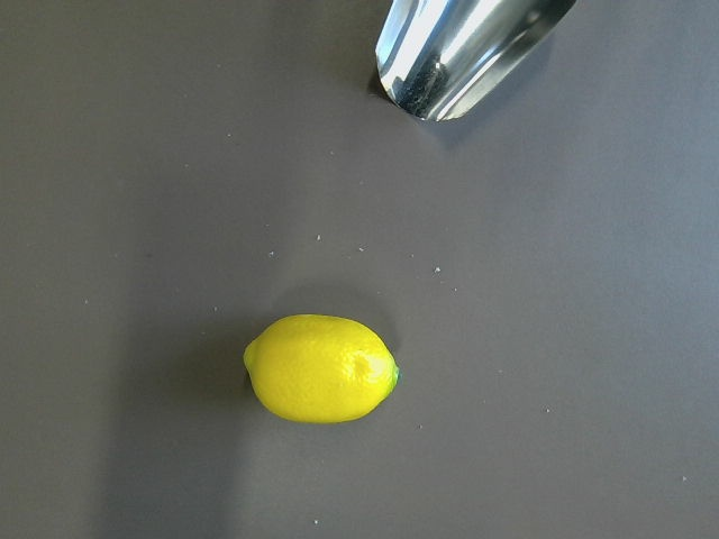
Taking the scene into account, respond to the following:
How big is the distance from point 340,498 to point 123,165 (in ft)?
0.861

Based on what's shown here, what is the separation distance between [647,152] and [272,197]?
0.820ft

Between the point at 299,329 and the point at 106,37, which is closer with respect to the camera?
the point at 299,329

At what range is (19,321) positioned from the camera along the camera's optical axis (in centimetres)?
33.7

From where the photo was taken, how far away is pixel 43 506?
345mm

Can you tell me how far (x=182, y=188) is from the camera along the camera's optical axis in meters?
0.335

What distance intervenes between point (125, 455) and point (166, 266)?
129 mm

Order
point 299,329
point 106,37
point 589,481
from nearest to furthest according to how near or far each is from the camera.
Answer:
point 299,329 → point 106,37 → point 589,481

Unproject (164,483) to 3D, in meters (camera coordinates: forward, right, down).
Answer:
(0.347, -0.131, 0.144)

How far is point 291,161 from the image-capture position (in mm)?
337

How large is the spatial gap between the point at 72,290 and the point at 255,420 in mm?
146

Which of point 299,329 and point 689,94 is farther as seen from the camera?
point 689,94

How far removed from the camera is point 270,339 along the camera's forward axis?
0.983 feet

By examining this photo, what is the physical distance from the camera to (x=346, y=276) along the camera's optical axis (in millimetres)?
343

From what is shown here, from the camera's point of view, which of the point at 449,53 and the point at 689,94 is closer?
the point at 449,53

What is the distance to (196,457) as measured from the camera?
1.139ft

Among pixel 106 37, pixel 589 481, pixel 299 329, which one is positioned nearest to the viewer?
pixel 299 329

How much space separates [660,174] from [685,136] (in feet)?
0.100

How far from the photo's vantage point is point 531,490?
35.8 centimetres

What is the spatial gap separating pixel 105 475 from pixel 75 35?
0.939ft

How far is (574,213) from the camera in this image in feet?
1.134

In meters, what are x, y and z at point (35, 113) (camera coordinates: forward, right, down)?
(0.329, -0.207, -0.098)

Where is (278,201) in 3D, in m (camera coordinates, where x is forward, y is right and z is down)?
(0.338, -0.054, -0.043)
